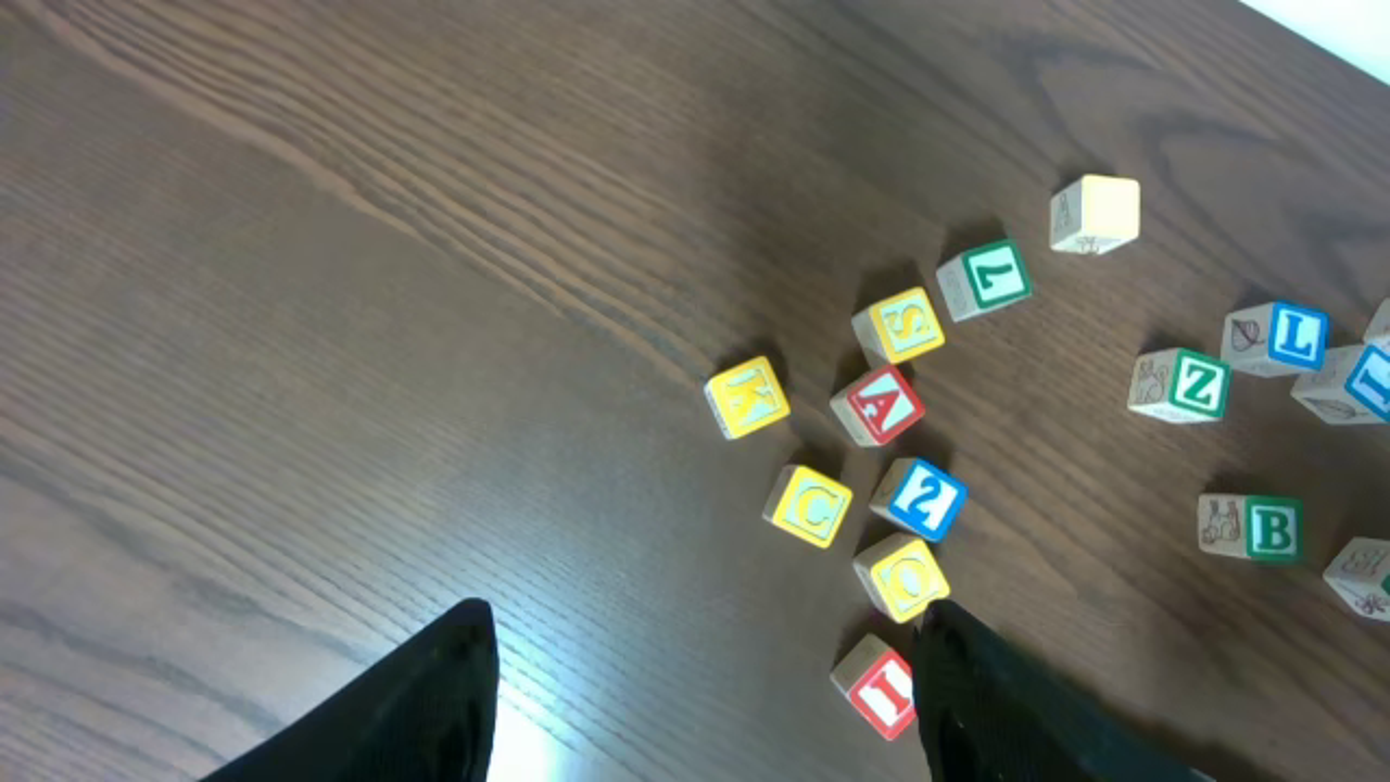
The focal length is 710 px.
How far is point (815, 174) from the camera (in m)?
0.374
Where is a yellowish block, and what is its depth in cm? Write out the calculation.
Location: (895, 565)
Opposite edges: (872, 594), (933, 558)
Size in pixels = √((933 − 872)² + (594 − 558)²) = 71 px
Real size ≈ 3.4 cm
Depth = focal length × real size / size in pixels = 710 × 3.4 / 71 = 34.0 cm
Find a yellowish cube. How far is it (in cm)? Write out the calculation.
Location: (900, 333)
Opposite edges: (861, 343), (934, 314)
Size in pixels = √((934 − 861)² + (343 − 314)²) = 79 px
Real size ≈ 3.7 cm
Depth = focal length × real size / size in pixels = 710 × 3.7 / 79 = 33.3 cm
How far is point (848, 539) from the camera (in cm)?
35.7
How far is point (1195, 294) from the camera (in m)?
0.384
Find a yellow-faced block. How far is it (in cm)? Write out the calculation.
Location: (746, 398)
Opposite edges: (715, 412), (778, 384)
Size in pixels = √((778 − 715)² + (412 − 384)²) = 69 px
Real size ≈ 3.2 cm
Depth = focal length × real size / size in pixels = 710 × 3.2 / 69 = 32.9 cm
